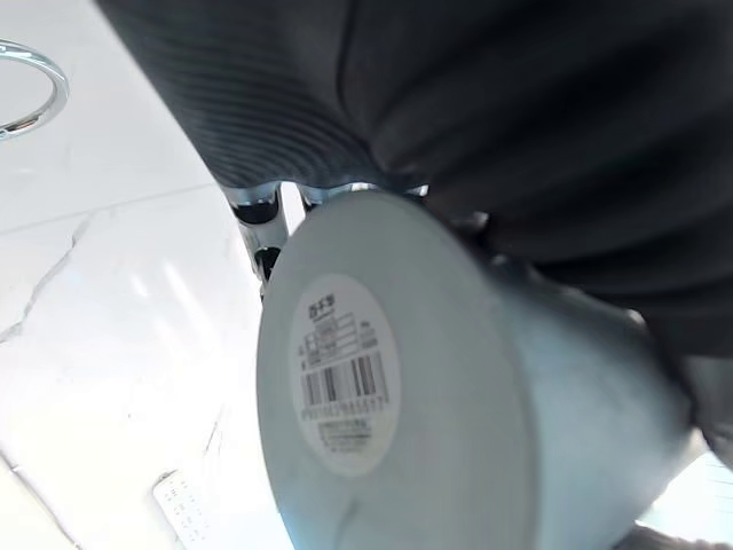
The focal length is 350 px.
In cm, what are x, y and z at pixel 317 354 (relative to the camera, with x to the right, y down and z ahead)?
(-1.4, 1.8, 8.7)

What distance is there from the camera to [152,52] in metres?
0.07

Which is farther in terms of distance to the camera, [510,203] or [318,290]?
[318,290]

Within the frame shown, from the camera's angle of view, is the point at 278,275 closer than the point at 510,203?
No

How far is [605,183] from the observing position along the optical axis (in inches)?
2.10

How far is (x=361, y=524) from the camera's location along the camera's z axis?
0.08 meters

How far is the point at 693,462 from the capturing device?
73mm

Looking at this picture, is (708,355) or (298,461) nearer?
(708,355)

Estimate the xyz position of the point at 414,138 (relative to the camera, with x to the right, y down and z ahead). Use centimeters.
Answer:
(0.7, -2.7, 6.3)

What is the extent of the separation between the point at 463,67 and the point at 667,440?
8.0 centimetres

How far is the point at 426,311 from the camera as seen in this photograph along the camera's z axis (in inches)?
2.59

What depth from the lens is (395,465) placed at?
7.2 centimetres

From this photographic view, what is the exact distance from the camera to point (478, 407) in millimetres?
60

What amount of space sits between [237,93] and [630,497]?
0.362 ft

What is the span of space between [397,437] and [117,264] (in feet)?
2.46

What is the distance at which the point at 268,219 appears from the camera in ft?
0.38
